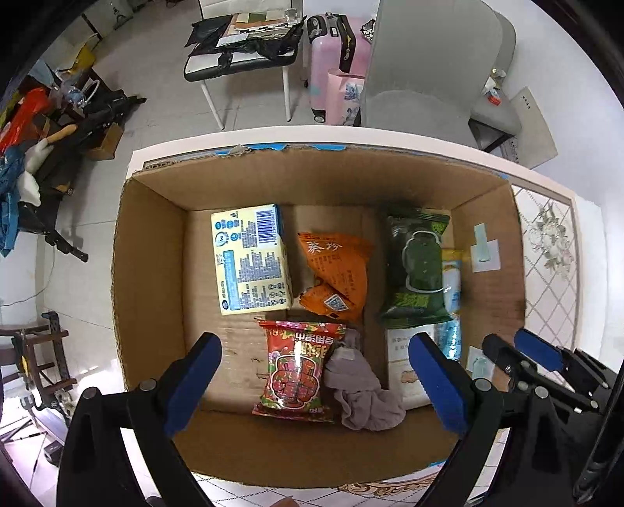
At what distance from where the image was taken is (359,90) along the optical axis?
675 mm

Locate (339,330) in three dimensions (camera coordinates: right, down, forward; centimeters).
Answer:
(2.5, 6.4, 22.8)

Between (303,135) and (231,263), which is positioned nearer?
(231,263)

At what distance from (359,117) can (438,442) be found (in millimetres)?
985

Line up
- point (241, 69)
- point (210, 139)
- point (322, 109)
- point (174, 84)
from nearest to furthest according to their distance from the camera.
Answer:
point (210, 139)
point (241, 69)
point (322, 109)
point (174, 84)

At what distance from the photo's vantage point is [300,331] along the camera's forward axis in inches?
8.78

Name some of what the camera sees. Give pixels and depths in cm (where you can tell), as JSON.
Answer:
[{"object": "pink suitcase", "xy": [337, 63], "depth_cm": 62.4}, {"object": "orange snack bag", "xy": [339, 269], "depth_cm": 20.4}, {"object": "green bag", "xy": [419, 265], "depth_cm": 20.3}, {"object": "cardboard box", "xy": [148, 273], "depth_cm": 18.2}, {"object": "cluttered stool", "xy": [242, 43]}, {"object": "white pack", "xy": [404, 367], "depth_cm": 22.8}]

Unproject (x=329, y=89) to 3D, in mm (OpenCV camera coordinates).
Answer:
(60, -649, 709)

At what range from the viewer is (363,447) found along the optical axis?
17.5cm

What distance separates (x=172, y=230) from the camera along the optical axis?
22.1 centimetres

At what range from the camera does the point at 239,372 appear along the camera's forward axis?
0.783 feet

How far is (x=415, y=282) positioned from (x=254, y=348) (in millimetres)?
176

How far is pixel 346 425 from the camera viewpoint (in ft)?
0.664

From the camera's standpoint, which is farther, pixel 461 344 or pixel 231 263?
pixel 461 344

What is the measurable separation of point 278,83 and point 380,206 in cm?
124.2

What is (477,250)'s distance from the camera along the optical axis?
213 mm

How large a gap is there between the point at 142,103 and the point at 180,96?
13.24 inches

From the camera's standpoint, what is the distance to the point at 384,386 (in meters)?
0.234
